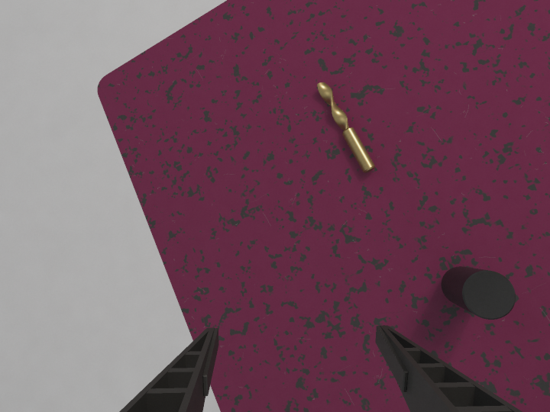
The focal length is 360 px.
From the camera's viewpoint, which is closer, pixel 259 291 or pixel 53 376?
pixel 259 291

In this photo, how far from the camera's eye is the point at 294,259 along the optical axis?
0.34 metres

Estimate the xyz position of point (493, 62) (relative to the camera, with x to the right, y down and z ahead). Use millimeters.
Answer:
(192, -126, 318)

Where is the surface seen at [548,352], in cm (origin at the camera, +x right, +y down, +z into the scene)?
(21.4, 11.5, 28.3)

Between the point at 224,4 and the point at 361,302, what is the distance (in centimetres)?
33.4

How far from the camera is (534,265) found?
0.29 meters

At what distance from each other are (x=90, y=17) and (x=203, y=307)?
35.9cm

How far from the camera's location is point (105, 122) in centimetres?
40.1

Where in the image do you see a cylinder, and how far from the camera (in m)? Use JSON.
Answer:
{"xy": [479, 291], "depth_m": 0.240}

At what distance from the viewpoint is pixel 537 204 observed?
29.7cm

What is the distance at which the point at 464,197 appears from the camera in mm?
309

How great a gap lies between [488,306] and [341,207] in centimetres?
13.9

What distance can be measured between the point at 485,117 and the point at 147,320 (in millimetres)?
368

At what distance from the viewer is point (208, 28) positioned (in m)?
0.39

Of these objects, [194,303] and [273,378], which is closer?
[273,378]

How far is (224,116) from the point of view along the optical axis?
36.9 cm

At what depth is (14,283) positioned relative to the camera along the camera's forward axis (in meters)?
0.40

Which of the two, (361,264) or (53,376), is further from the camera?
(53,376)
